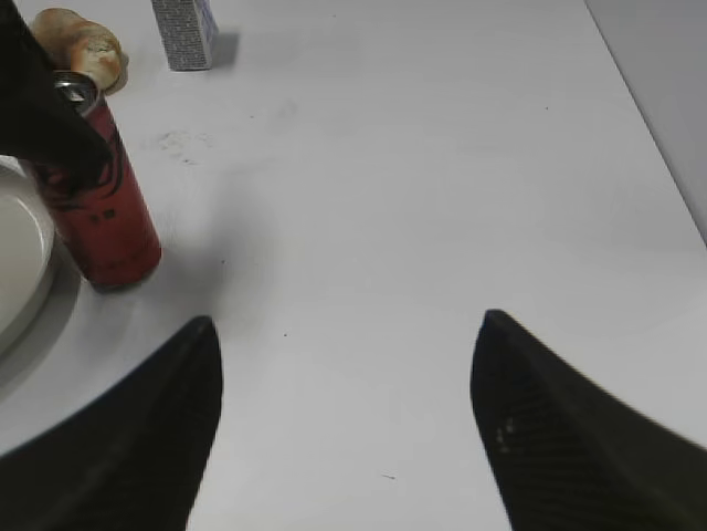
**Question:** Tell which is farther away: the cola seen at (101,211) or pixel (200,146).
**Answer:** Pixel (200,146).

**Question:** How far back from the lens is the small milk carton seen at (185,31), in metres? No need to be exact.
**Answer:** Roughly 0.52 m.

**Question:** Distance of pixel (481,289) from camera < 0.2 m? Answer yes or no.
**Answer:** No.

**Question:** Need depth of pixel (559,124) from the camera. In metres, please. No need to be exact.
**Answer:** Roughly 0.48 m.

